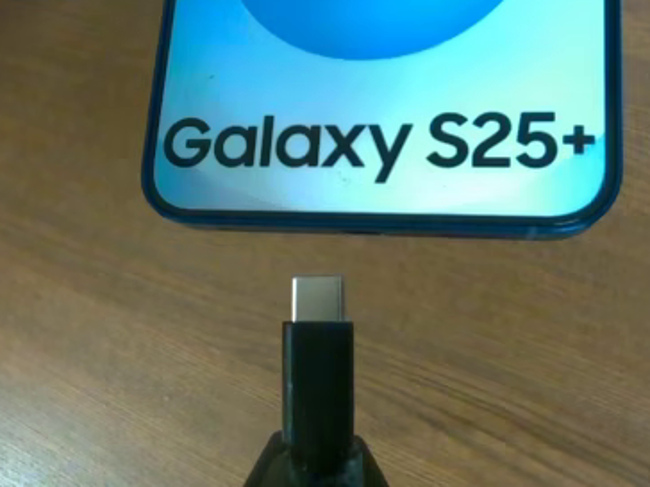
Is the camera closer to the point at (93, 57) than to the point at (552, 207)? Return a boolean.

false

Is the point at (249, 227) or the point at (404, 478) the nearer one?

the point at (249, 227)

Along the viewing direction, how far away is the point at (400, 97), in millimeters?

around 93 millimeters

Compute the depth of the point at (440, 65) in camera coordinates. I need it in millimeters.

around 93 millimeters

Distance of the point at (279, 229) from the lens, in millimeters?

around 95 millimeters

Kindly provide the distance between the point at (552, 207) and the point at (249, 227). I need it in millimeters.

around 48 millimeters

